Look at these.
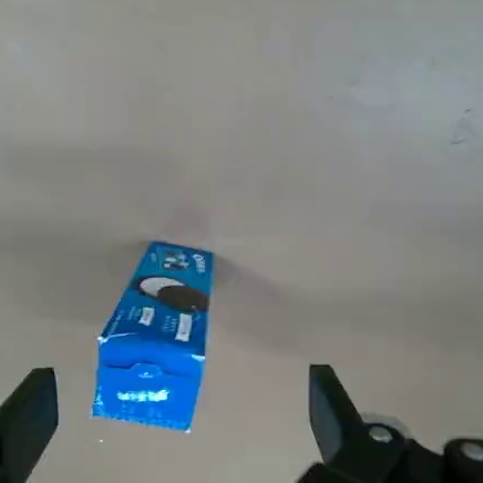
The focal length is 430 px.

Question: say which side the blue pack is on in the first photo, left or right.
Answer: left

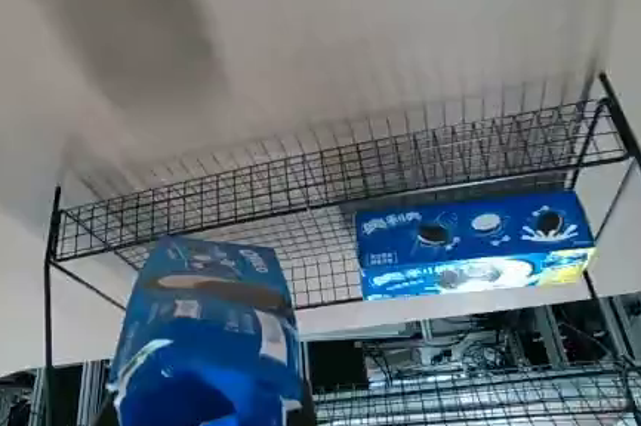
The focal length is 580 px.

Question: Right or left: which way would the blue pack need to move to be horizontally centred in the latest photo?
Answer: right

